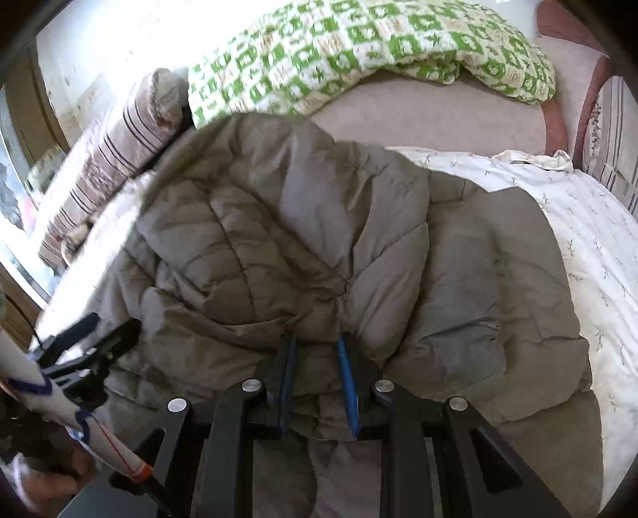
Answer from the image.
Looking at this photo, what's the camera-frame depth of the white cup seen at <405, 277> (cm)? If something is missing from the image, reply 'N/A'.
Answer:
N/A
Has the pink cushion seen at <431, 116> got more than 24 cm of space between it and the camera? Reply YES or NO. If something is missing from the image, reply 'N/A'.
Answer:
YES
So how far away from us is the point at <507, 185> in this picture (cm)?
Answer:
Estimated at 25.4 cm.
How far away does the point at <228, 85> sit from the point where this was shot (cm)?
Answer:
The camera is 31.2 cm from the point at <228, 85>.
